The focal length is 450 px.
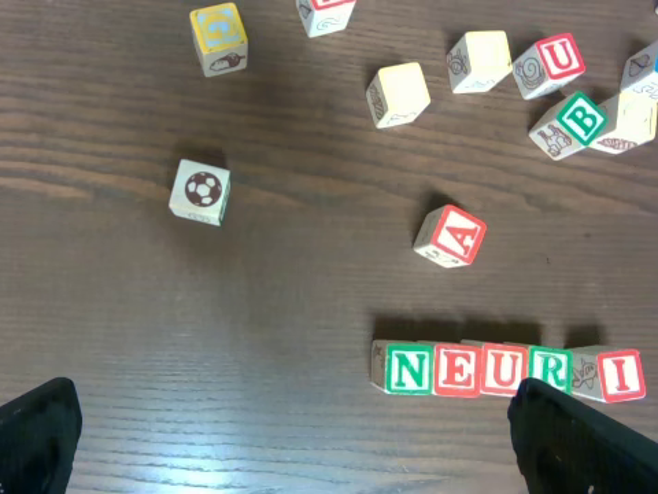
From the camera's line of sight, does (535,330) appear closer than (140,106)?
No

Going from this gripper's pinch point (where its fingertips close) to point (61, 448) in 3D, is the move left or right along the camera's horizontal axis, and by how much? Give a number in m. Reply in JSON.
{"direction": "left", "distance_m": 0.046}

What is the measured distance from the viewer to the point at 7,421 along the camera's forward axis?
7.2 centimetres

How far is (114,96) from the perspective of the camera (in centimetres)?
28.5

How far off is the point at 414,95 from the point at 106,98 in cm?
20.3

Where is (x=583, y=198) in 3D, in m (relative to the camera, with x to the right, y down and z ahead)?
(0.187, -0.036, 0.345)

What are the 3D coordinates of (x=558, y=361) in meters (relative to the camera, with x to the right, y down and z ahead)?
(0.143, 0.072, 0.290)

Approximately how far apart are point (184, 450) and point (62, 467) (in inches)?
7.81

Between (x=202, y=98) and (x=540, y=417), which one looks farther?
(x=202, y=98)

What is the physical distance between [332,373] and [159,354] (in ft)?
0.363

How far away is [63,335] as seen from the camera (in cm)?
26.0

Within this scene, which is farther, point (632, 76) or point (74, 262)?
point (632, 76)

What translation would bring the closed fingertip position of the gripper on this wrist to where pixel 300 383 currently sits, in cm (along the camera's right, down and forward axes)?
(-0.9, 5.4, 19.1)

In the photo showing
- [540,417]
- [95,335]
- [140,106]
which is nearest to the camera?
[540,417]

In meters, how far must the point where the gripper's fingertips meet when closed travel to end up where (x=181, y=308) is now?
0.200

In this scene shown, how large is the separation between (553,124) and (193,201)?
0.248m

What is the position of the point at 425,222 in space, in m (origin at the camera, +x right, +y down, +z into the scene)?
(0.065, -0.016, 0.309)

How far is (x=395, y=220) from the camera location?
0.313 meters

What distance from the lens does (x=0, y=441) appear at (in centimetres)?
7.0

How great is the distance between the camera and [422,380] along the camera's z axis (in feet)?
0.894

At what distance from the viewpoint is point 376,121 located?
31.5 centimetres

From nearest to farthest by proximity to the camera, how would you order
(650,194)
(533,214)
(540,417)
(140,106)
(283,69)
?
(540,417) < (140,106) < (283,69) < (533,214) < (650,194)

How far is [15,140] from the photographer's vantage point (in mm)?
268

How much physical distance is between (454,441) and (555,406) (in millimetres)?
245

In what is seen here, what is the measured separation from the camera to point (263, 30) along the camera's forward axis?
31.2 centimetres

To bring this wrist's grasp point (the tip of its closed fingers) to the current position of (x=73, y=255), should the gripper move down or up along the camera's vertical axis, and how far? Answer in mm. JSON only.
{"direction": "up", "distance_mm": 28}

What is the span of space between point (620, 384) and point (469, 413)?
0.090 m
